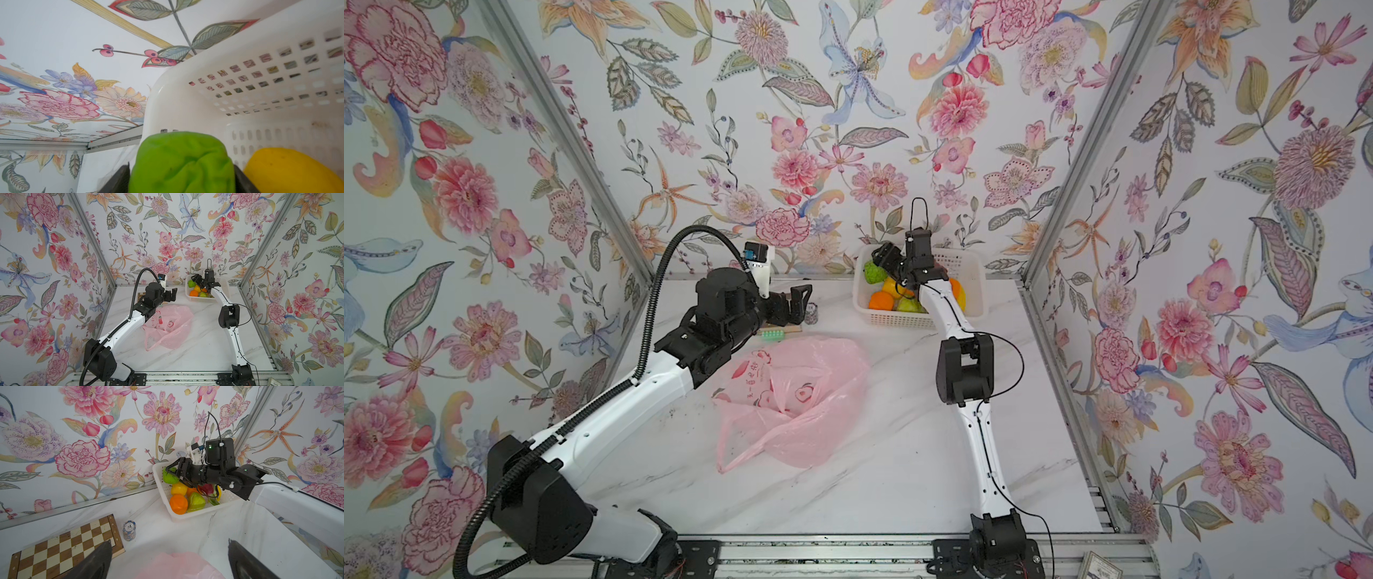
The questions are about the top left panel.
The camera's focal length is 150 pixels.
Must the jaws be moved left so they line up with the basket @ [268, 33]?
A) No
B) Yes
A
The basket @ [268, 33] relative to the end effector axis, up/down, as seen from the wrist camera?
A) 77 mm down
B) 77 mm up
B
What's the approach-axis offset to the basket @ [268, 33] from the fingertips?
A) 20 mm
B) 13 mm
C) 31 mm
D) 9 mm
C
